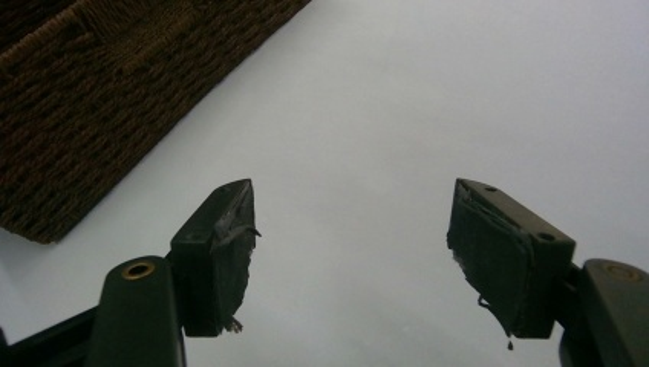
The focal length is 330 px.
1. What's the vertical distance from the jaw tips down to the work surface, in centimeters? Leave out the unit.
9.5
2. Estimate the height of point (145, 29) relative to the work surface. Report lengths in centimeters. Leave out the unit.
8.2
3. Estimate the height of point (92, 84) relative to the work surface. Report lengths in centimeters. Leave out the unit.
7.7
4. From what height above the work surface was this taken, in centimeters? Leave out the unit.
19.1
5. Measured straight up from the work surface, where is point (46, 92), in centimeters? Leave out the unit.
9.1
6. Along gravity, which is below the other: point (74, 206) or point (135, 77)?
point (74, 206)
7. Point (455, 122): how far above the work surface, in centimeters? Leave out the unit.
0.0
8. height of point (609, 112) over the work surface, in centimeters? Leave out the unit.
0.0
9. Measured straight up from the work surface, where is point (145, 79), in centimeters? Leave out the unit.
5.3
